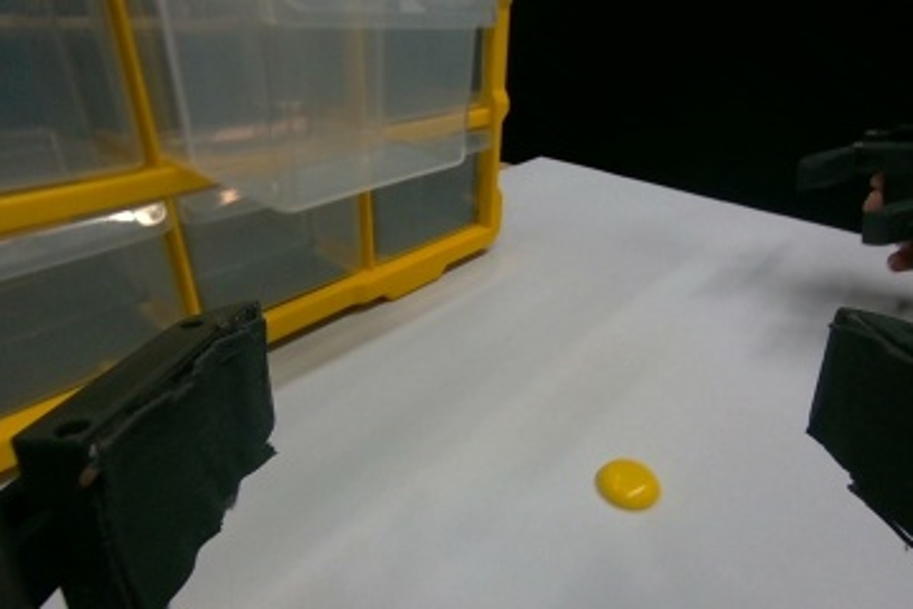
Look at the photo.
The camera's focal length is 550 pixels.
* **the small round yellow plastic button near (630,488) width, estimated:** 3 centimetres
